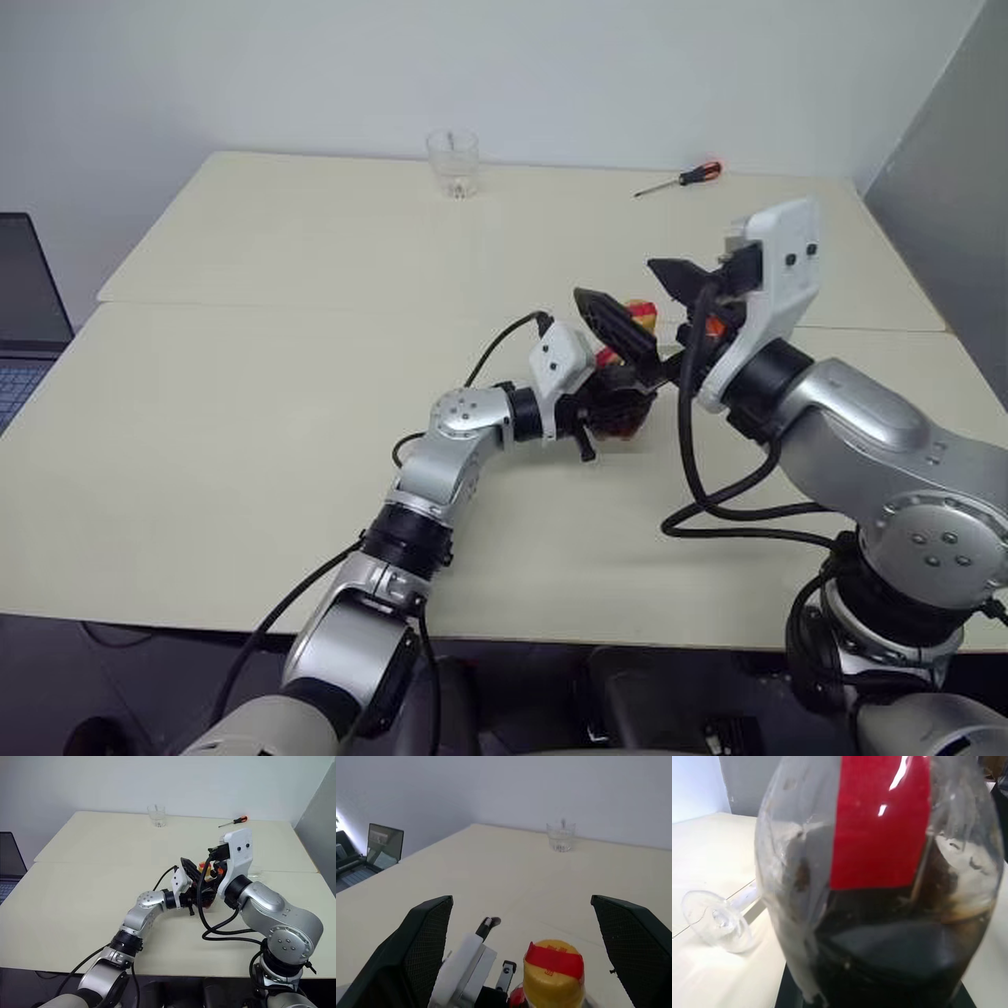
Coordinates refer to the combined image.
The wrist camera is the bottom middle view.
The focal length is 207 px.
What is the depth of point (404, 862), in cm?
70.3
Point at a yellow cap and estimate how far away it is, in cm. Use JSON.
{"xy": [552, 971], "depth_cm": 9.8}
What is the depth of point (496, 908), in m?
0.440
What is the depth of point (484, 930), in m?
0.161
